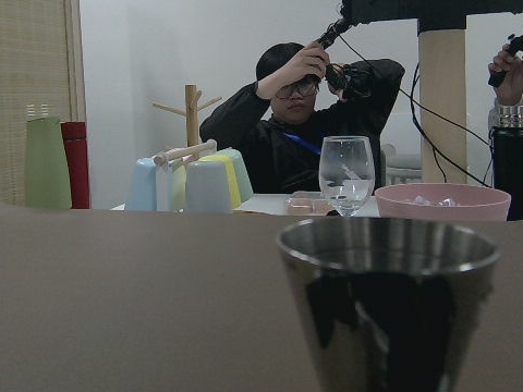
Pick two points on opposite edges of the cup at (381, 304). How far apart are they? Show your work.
True span ~ 3.6 cm
Endpoints: (296, 304), (482, 304)
Span in the image = 482 - 296 = 186 px
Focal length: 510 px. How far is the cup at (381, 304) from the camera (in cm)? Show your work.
Depth = focal length * true span / span in the image = 510 * 3.6 / 186 = 9.9 cm
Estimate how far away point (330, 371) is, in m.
0.106
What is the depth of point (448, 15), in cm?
113.0
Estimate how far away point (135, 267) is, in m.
0.464
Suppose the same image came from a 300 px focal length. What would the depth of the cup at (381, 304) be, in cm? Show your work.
Depth = focal length * true span / span in the image = 300 * 3.6 / 186 = 5.8 cm
